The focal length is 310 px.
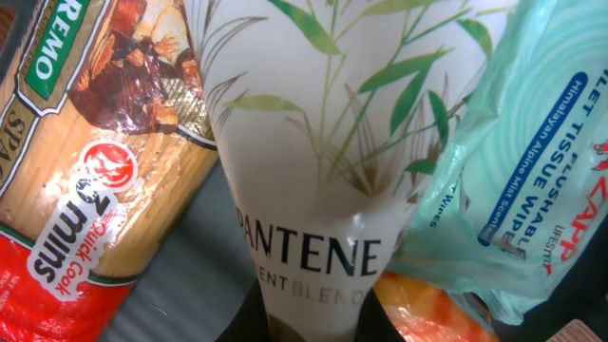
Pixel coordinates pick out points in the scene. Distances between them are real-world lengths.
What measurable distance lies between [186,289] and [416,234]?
11.3 centimetres

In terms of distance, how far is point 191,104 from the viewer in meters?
0.108

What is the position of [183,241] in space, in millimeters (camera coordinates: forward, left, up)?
(149, 59, -34)

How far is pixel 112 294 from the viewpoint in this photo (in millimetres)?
138

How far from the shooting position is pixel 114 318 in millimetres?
166

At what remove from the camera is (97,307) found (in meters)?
0.138

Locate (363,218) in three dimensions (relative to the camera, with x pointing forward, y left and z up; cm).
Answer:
(6.4, -1.2, -1.0)

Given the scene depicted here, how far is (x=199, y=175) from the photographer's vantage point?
12.5 cm

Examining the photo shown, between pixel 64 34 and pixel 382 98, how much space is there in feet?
0.367

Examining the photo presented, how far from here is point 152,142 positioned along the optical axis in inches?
4.41

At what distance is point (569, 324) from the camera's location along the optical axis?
10.4 centimetres

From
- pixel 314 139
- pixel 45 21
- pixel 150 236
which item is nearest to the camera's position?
pixel 314 139

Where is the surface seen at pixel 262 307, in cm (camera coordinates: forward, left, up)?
(6.5, 0.9, -2.8)

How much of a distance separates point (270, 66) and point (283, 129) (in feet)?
0.041

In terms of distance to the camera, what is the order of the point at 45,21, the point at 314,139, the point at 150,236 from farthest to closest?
the point at 150,236 → the point at 45,21 → the point at 314,139

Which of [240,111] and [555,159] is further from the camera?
[555,159]

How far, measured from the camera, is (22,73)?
11.1cm

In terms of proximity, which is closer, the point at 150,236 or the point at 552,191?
the point at 552,191

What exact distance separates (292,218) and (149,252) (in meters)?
0.103

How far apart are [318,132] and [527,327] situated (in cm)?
12.0

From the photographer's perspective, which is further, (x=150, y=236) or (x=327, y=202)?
(x=150, y=236)

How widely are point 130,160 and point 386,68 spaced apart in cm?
9.8

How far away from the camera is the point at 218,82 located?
67 millimetres
